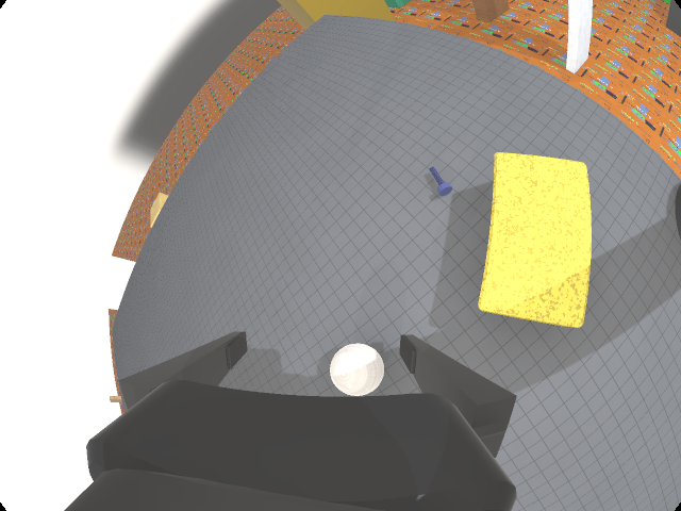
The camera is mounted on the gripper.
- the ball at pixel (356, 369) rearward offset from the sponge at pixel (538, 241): 4.3 centimeters
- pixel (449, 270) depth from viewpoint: 18.1 centimeters
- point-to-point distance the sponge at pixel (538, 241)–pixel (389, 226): 12.1 centimeters
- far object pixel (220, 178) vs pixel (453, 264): pixel (220, 178)
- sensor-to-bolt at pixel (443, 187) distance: 18.5 centimeters
